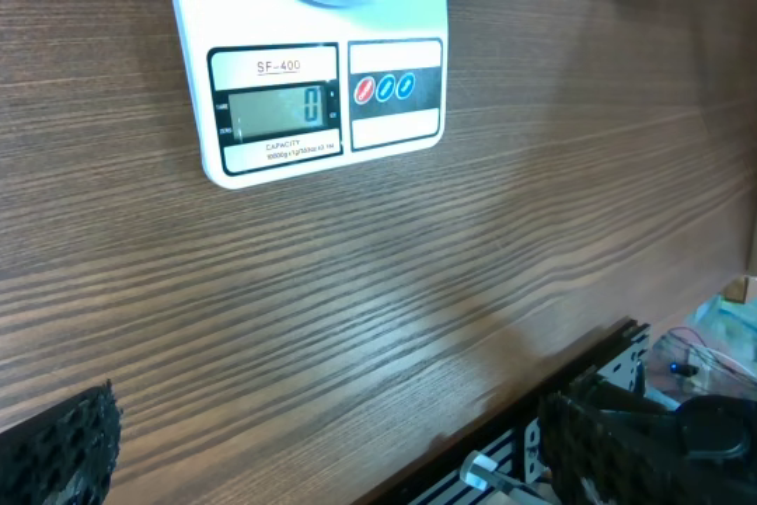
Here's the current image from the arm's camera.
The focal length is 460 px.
> depth of the scale seen at (316, 72)
In inches, please. Reply in plain English.
Depth: 8.6 in.
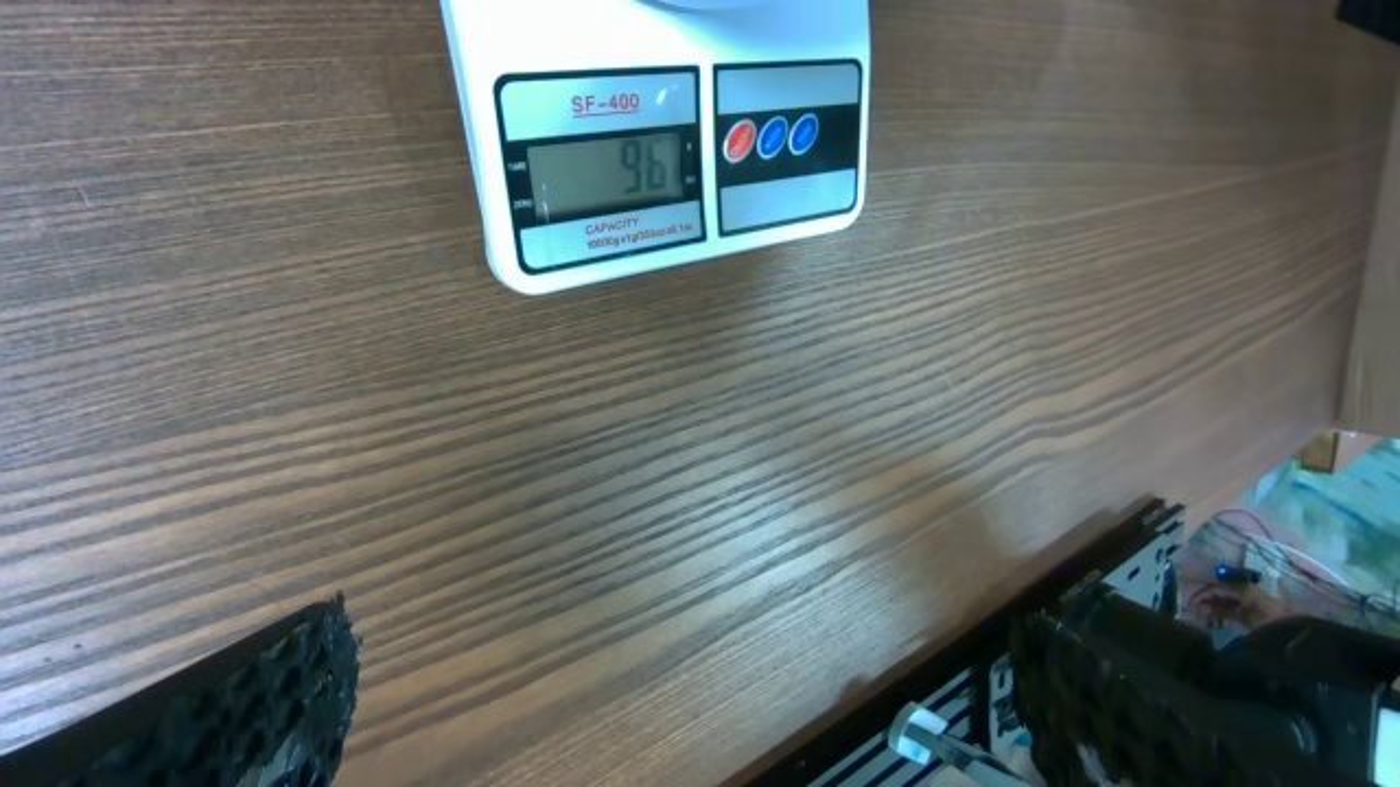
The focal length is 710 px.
> depth of the display seen at (596, 175)
In inches, please. Reply in plain English.
Depth: 8.4 in.
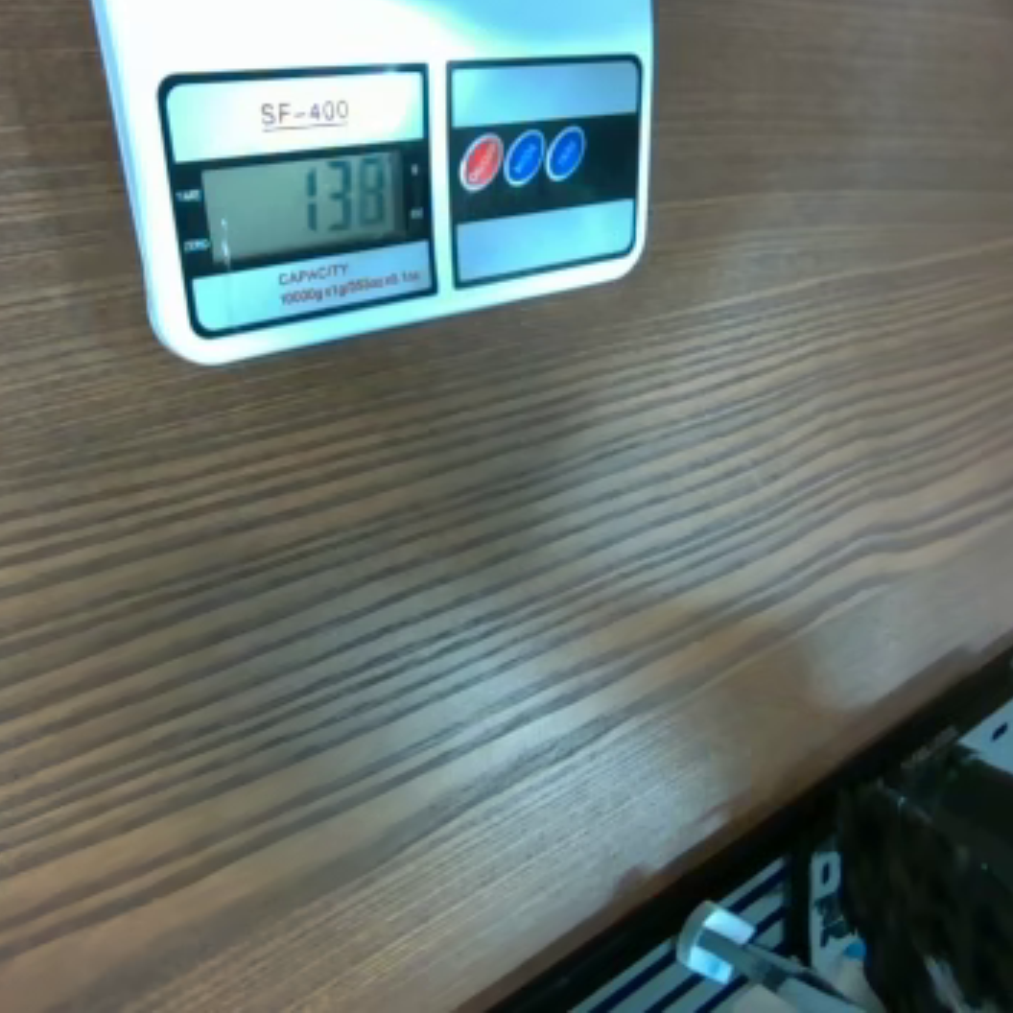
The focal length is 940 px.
> depth of the display seen at (292, 205)
In inches, please. Reply in plain English.
Depth: 8.4 in.
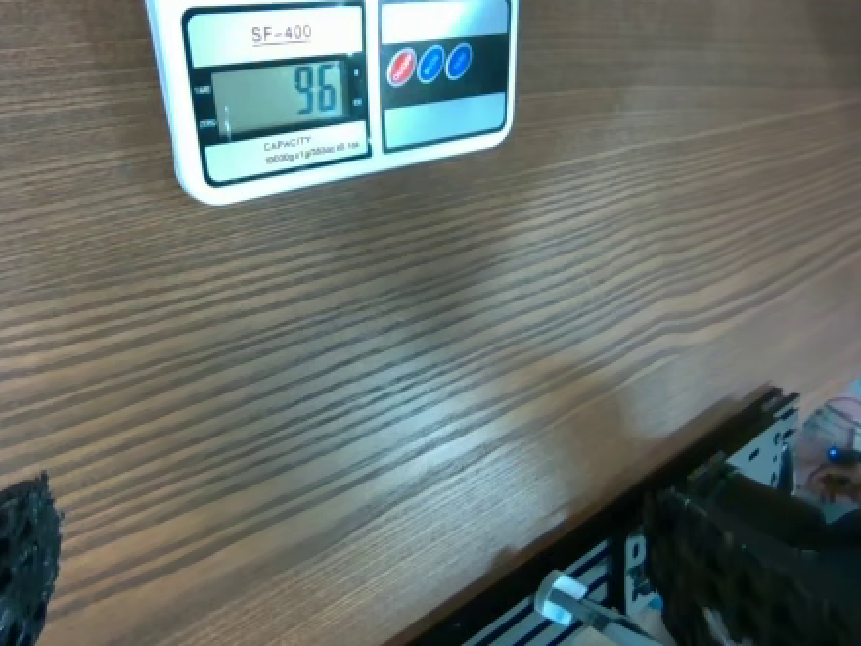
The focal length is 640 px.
> depth of the display seen at (276, 96)
In inches, please. Reply in plain English.
Depth: 8.4 in.
